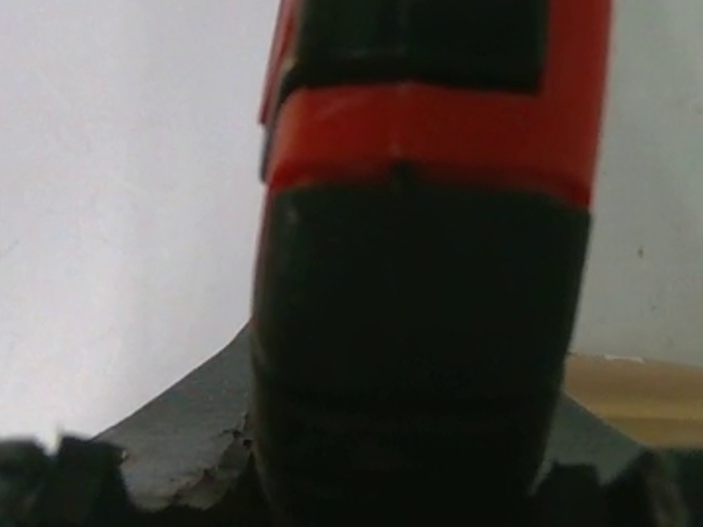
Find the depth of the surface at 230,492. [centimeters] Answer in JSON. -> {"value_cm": 6}
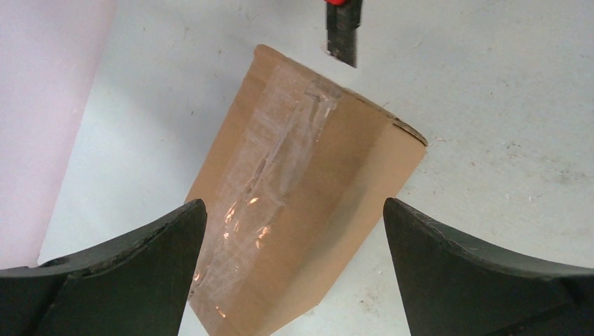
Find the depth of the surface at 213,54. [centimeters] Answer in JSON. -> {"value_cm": 37}
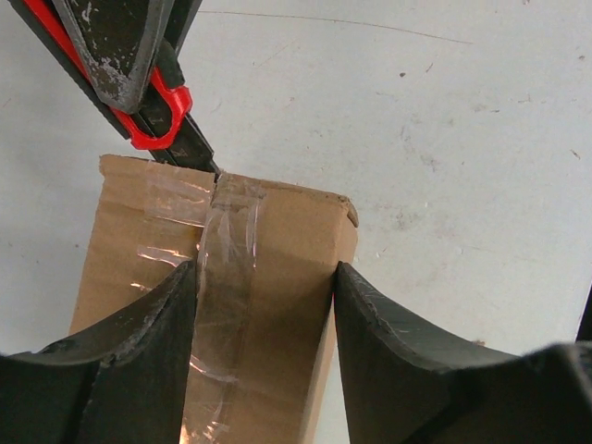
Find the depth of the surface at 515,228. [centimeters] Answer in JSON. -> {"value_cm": 24}
